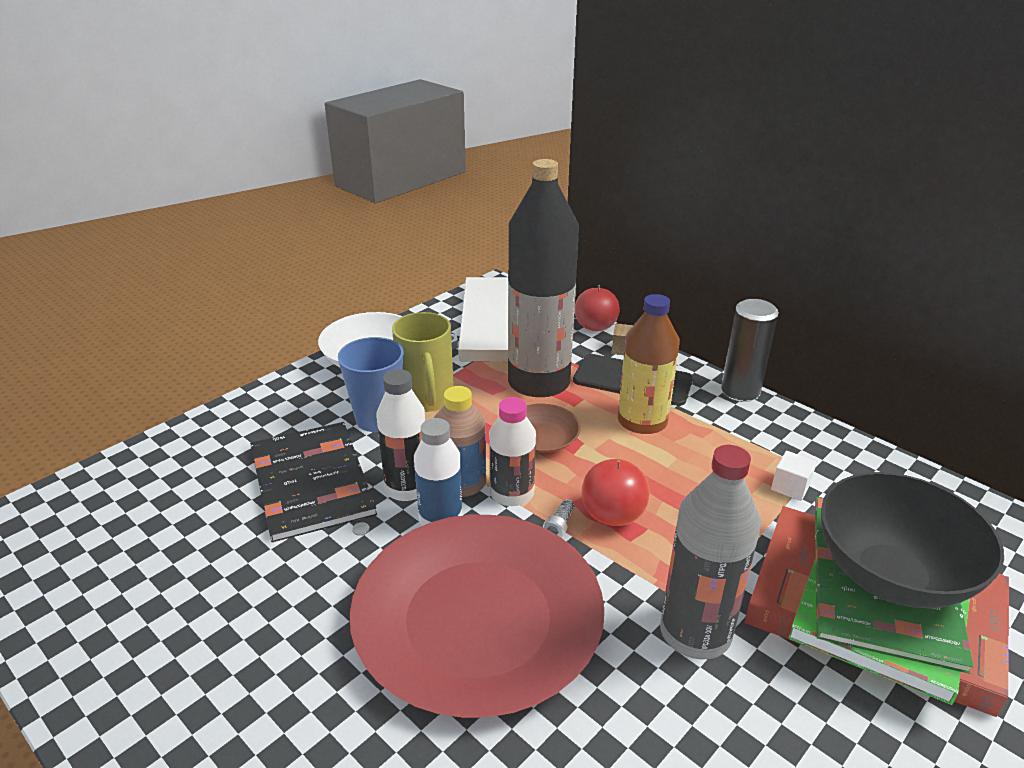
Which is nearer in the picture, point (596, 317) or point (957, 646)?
point (957, 646)

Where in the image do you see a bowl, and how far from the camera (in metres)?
(552,426), 1.042 metres

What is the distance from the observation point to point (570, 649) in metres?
0.748

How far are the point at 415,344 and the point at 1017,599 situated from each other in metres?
0.714

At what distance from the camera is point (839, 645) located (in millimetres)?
716

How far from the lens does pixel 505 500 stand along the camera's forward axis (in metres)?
0.922

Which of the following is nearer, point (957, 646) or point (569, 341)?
point (957, 646)

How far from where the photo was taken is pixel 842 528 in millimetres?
797

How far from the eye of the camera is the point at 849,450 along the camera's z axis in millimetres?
1012

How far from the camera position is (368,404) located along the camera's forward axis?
1.005 metres

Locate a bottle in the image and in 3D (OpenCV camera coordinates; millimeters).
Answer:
(399, 434), at (-122, 55, 877)

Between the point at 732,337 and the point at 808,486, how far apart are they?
220 mm

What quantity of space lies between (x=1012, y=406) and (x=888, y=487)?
42.8 centimetres

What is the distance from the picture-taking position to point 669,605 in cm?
75.0

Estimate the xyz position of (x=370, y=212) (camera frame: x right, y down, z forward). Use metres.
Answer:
(-0.620, -0.751, 3.541)

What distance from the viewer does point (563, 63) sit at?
169.56 inches

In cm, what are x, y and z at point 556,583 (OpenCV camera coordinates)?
(4.5, 20.2, 82.0)

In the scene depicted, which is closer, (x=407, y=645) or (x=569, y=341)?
(x=407, y=645)

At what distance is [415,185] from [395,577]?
10.339ft
